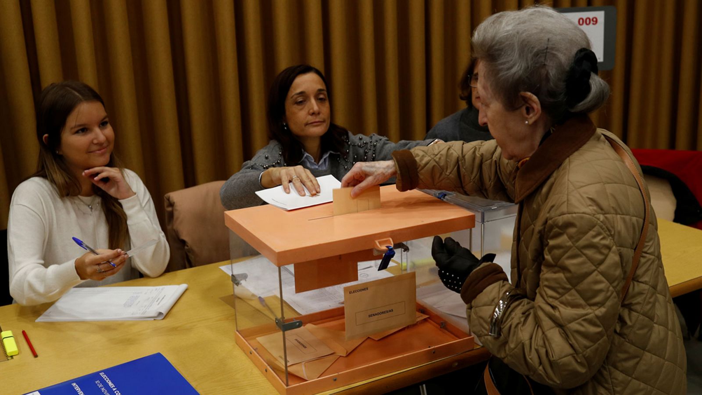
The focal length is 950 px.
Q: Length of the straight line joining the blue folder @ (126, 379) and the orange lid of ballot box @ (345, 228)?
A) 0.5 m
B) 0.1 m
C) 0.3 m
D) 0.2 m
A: A
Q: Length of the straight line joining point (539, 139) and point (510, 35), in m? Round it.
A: 0.2 m
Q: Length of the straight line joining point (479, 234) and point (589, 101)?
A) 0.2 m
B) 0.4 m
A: B
